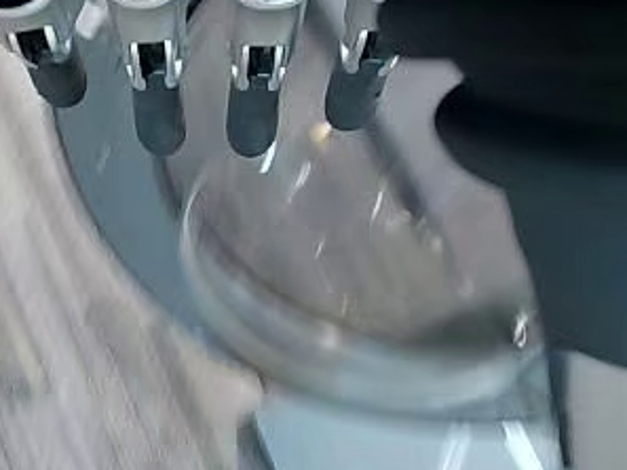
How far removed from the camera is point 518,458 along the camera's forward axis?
52.2 cm

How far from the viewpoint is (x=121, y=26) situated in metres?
0.152

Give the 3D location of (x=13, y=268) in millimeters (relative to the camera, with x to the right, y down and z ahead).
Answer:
(-310, 34, 648)

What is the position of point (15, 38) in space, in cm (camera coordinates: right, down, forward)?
(-5.9, -3.9, 12.9)

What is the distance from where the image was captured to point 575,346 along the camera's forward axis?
0.076m

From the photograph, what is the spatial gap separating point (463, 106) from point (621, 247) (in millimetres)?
20

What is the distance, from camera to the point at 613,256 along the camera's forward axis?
67 mm

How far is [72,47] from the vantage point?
0.144 m

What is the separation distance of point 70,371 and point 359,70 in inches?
21.40

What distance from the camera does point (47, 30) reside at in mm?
129

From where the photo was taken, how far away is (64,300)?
66.5cm

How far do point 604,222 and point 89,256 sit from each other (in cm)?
70.0

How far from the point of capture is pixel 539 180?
6.6 cm

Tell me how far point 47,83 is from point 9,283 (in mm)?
550

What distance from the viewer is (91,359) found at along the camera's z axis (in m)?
0.651

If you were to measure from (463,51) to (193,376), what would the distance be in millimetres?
688

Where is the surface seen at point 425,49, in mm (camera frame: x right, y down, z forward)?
(11, -19, 73)
